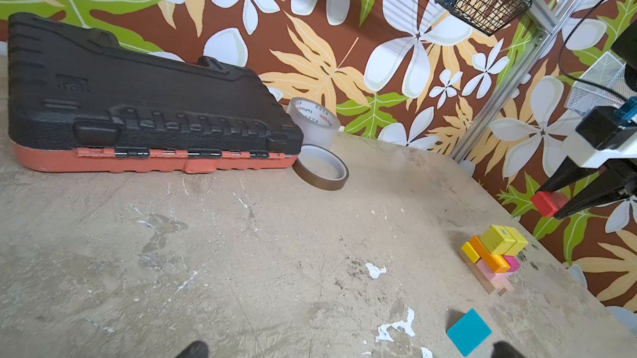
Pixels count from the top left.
Q: Please work out how wide the teal block at (470,330) is. I need it in metres. Leave out the unit.
A: 0.041
Q: Give me the depth of the red block at (549,202). I need it in metres. Leave out the unit.
A: 0.355
Q: Estimate the true distance between the teal block at (470,330) and the red block at (549,202). I need it in metres. Leave out the unit.
A: 0.180
Q: The teal block at (470,330) and the yellow block at (521,242): which one is nearer to the camera?
A: teal block
